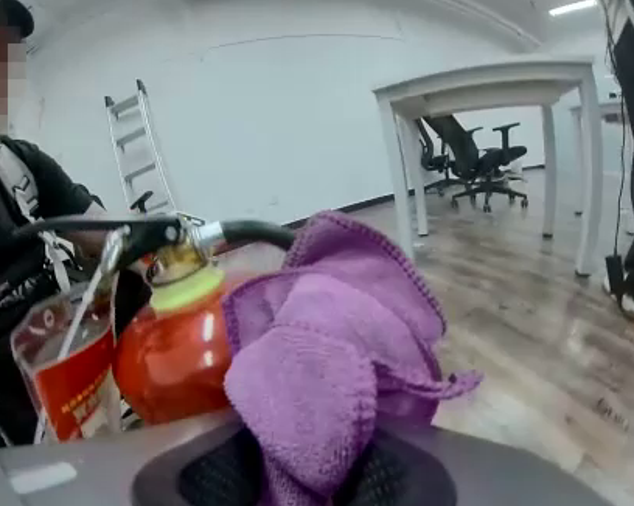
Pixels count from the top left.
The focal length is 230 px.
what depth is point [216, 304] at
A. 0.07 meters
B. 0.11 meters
B
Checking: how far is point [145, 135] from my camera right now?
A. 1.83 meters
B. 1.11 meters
A
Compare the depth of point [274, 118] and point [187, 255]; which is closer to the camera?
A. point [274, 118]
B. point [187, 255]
B
